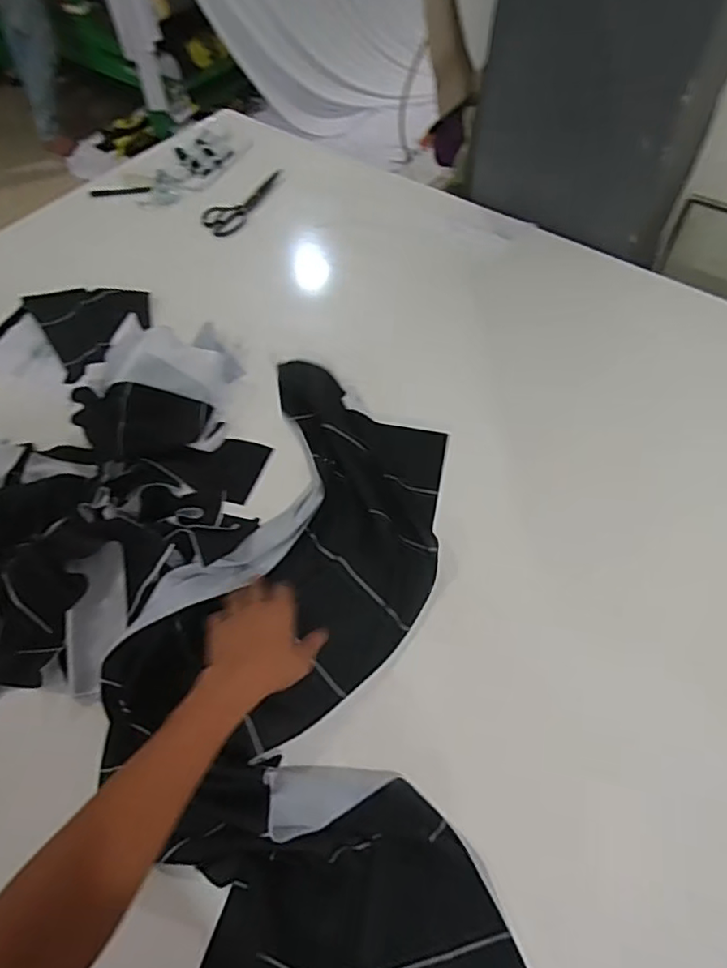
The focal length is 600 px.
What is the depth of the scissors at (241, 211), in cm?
113.4
